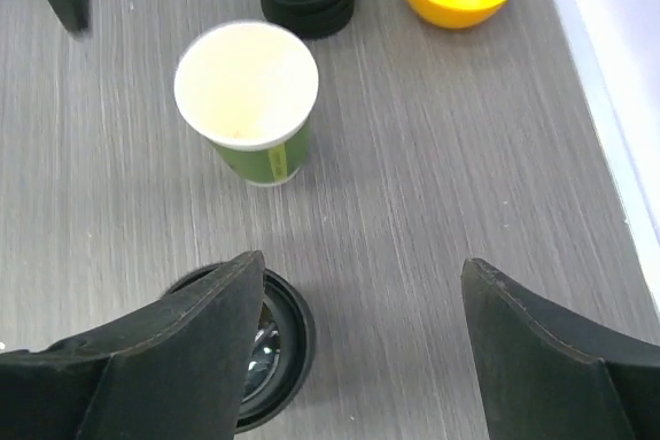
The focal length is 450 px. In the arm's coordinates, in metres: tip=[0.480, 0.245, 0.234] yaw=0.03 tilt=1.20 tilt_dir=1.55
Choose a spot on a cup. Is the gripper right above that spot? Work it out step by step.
Cup: pixel (246, 83)
Where the gripper would land: (328, 325)
Gap right in the picture ≈ -0.065 m
Gap up in the picture ≈ 0.146 m
Picture right, in the arm's axes = (cos(yaw), sin(yaw)) = (cos(0.03), sin(0.03)) = (1.000, 0.030)
Picture up, in the arm's axes = (-sin(yaw), cos(yaw)) = (-0.030, 1.000)
Move = gap right · picture right + gap up · picture up = -0.065 · (1.000, 0.030) + 0.146 · (-0.030, 1.000) = (-0.069, 0.144) m
New position = tip + move = (0.480, 0.245) + (-0.069, 0.144) = (0.411, 0.389) m
Distance to move = √((-0.069)² + 0.144²) = 0.160 m
Lined up (within 0.02 m)? 0.160 ≥ 0.02, so no
